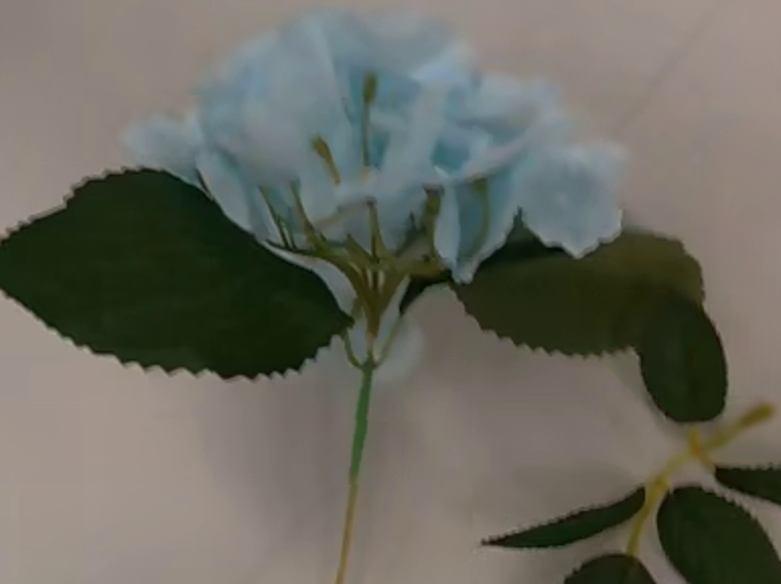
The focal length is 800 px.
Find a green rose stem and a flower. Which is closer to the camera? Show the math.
Green rose stem: pixel (694, 451), depth ≈ 27.4 cm
Flower: pixel (317, 140), depth ≈ 24.4 cm
Compare the depths: 24.4 < 27.4
Closer: flower
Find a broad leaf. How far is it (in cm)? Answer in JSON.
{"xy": [723, 550], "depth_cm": 26.5}
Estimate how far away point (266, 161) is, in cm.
25.0
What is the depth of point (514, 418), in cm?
30.0
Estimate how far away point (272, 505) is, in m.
0.343
